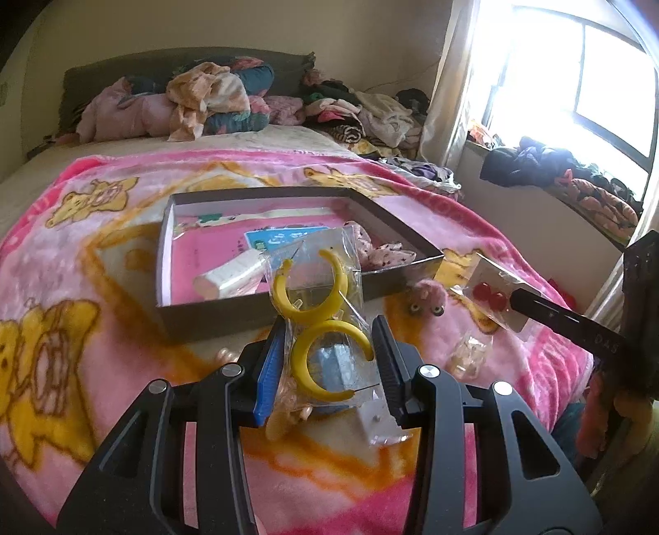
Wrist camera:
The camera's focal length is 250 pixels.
### What distance is pixel (503, 240) from the camera at?
The distance between the lens and pixel (503, 240) is 0.45m.

### Farther one, pixel (531, 232) or the shallow dark box at (263, 307)? (Use 'absent' if it's out of view.)
Depth comparison of pixel (531, 232) and the shallow dark box at (263, 307): the farther is pixel (531, 232).

### Can you see whether pixel (281, 108) or pixel (434, 378) is farther from the camera?
Ranking pixel (281, 108) and pixel (434, 378) by depth, the farther comes out as pixel (281, 108).

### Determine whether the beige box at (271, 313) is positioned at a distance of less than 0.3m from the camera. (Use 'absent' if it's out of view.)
absent

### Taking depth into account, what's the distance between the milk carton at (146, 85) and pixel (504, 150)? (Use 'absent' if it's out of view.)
absent

